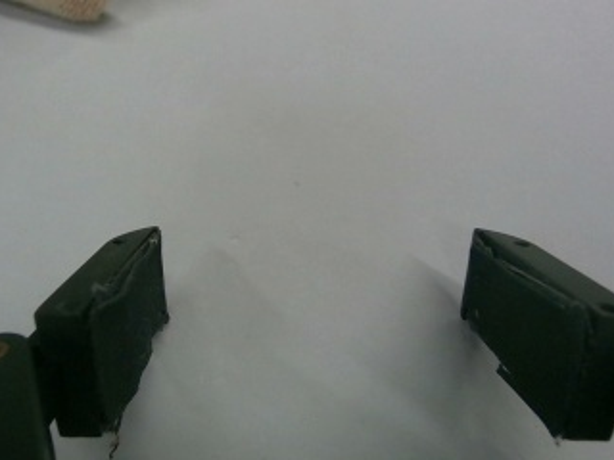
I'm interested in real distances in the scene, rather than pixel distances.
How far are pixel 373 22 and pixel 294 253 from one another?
0.108 metres

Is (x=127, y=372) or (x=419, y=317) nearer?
(x=127, y=372)

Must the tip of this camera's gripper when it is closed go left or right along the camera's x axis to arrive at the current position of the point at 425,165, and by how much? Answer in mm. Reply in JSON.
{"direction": "right", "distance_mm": 36}

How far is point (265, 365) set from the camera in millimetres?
101

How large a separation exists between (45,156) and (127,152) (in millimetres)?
25

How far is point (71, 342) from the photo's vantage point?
5.9cm

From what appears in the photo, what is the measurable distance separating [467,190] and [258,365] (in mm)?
82

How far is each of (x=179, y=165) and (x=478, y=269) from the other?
8.8 centimetres

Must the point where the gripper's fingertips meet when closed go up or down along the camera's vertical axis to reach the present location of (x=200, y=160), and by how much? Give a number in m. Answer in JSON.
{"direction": "up", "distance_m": 0.028}

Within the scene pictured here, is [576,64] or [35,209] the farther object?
[576,64]

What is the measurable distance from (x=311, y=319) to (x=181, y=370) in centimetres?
3.4

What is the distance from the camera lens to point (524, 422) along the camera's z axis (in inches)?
3.94

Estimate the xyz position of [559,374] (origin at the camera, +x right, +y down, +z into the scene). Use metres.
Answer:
(0.040, 0.023, 0.068)

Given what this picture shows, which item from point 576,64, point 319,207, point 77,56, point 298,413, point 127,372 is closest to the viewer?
point 127,372

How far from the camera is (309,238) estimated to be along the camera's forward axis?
4.65 inches

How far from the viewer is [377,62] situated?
0.156 meters

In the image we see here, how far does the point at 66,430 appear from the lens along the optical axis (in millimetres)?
63

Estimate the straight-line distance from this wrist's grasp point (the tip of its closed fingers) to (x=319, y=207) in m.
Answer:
0.017

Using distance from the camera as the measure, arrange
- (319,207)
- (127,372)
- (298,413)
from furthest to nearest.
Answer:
(319,207), (298,413), (127,372)

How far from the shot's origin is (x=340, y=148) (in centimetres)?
13.5

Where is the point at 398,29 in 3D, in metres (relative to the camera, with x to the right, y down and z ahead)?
(0.036, -0.079, 0.166)

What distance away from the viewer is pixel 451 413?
0.100 meters

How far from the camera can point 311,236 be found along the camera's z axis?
0.119 metres

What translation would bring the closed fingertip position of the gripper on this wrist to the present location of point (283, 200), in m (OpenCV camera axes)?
(-0.009, -0.015, 0.011)

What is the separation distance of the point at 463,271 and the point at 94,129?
0.395ft

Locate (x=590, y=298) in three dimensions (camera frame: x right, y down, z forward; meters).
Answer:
(0.043, 0.010, 0.067)

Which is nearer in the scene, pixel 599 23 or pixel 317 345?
pixel 317 345
